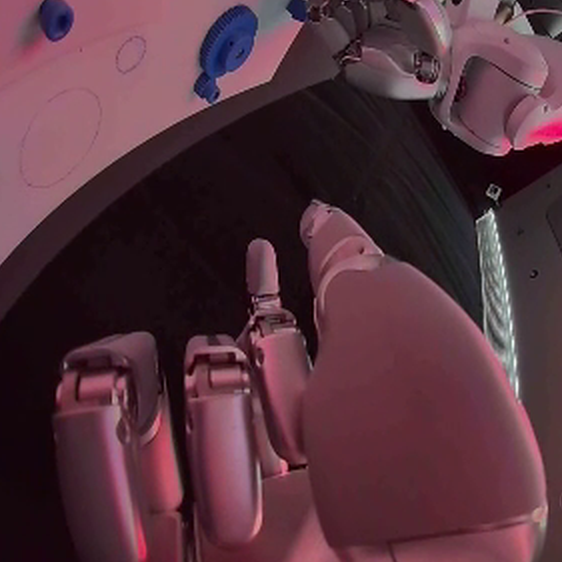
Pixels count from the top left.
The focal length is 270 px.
Operator: Does the camera see point [205, 31] from a shorter distance than point [131, 65]? Yes or no?
Robot: no
Operator: Does the camera see point [163, 59] from a shorter distance than point [235, 61]? Yes or no?
Robot: yes
Operator: Please determine how far apart point [235, 61] and point [203, 35] are. (in cm)
Robot: 3.9
Operator: From this vantage point, how far off is point [171, 67], in cm?
Robot: 19.0
